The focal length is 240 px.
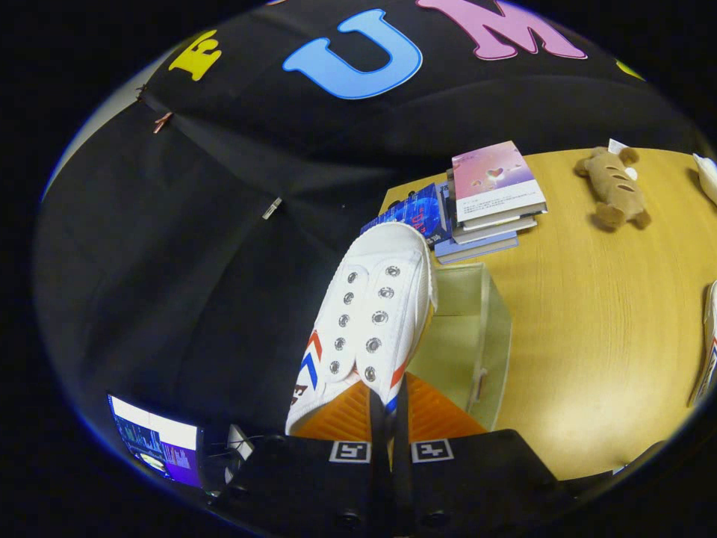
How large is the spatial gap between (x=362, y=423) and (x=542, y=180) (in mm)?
618

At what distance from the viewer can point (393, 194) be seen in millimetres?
832

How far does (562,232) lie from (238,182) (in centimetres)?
106.7

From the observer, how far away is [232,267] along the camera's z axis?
2.715 feet

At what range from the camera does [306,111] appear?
1.940 feet

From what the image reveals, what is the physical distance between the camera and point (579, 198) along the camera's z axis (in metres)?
0.323

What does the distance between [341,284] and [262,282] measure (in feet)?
2.628

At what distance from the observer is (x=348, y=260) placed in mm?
179

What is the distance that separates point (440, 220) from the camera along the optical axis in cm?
45.0

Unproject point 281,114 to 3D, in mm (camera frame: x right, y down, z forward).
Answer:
(-267, -566, 611)

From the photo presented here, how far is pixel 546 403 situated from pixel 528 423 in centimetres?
4.2

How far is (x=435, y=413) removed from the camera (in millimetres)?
88

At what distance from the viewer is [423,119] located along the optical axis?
53.1cm

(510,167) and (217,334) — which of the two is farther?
(217,334)

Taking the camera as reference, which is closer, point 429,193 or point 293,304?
point 429,193

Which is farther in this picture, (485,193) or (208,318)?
(208,318)

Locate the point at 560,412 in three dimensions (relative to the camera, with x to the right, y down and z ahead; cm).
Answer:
(26.5, 22.5, 18.7)

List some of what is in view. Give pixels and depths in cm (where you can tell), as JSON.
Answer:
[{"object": "lit screen", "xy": [156, 441]}, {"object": "white canvas shoe", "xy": [364, 314], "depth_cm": 14.4}, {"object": "blue book", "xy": [414, 214], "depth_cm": 52.7}, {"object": "brown plush toy", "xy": [612, 190]}, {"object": "pale translucent storage box", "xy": [473, 337]}, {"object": "wooden table", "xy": [601, 337]}]
